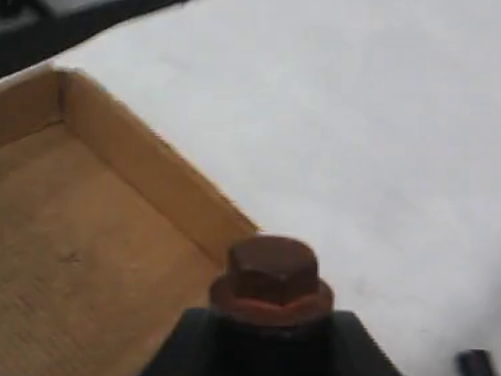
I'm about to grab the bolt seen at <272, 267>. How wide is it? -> 0.015 m
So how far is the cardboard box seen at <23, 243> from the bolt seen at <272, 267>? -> 0.260 m
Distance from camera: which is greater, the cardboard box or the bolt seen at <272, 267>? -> the cardboard box
